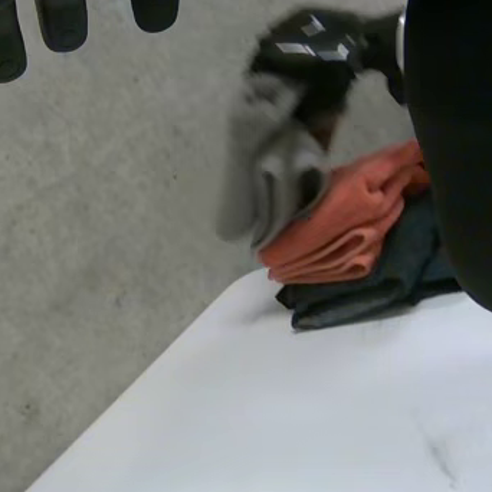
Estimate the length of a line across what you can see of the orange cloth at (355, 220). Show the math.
Real size ~ 7.4 cm
Opposite edges: (326, 194), (382, 244)
Size in pixels = sqrt((382 - 326)**2 + (244 - 194)**2) = 75 px
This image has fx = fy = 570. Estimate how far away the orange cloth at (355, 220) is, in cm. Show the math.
Depth = focal length * real size / size in pixels = 570 * 7.4 / 75 = 56.2 cm
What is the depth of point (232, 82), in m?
1.13
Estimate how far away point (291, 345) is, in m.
0.63
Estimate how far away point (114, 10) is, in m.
0.98
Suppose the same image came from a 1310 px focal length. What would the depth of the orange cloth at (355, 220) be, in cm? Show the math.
Depth = focal length * real size / size in pixels = 1310 * 7.4 / 75 = 129.3 cm
